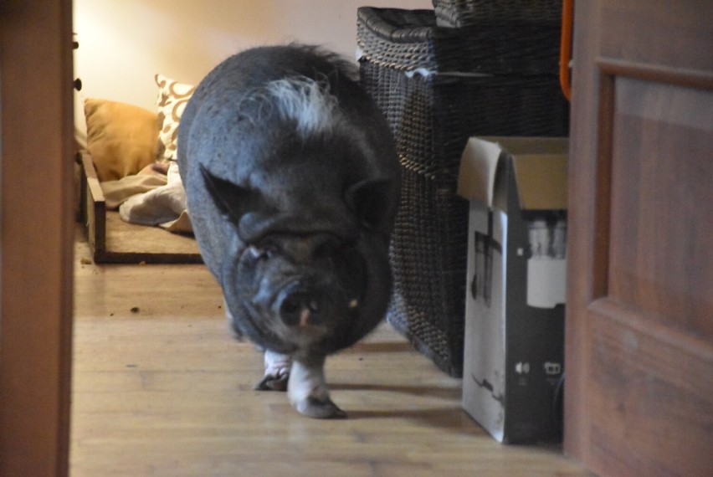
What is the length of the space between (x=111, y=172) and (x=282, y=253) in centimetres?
399

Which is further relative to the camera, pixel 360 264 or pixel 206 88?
pixel 206 88

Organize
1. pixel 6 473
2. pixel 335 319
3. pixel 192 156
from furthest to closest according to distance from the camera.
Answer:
pixel 192 156 > pixel 335 319 > pixel 6 473

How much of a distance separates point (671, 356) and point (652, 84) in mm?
430

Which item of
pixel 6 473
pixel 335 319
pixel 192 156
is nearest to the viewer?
pixel 6 473

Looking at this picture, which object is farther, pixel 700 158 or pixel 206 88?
pixel 206 88

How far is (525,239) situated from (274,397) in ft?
2.82

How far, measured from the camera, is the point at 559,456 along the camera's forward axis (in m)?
3.31

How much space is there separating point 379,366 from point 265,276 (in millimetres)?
1041

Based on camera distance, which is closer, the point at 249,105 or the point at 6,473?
the point at 6,473

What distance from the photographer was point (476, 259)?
3654mm

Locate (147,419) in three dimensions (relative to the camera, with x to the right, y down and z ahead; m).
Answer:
(-0.45, 0.39, 3.60)

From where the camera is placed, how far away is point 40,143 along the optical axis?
217 centimetres

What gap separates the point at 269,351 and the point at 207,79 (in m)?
0.93

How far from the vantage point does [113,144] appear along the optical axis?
283 inches

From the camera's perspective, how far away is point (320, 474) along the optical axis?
3.15m

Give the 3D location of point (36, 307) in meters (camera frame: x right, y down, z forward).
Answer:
(-0.42, 0.09, 2.20)

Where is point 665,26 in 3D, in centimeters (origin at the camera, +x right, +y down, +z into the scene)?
(47, -32, 255)

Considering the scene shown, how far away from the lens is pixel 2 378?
2.21 meters

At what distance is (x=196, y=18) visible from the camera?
7457mm

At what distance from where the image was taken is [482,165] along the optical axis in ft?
11.5

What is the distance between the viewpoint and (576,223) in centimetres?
308

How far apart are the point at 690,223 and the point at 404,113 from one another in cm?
190
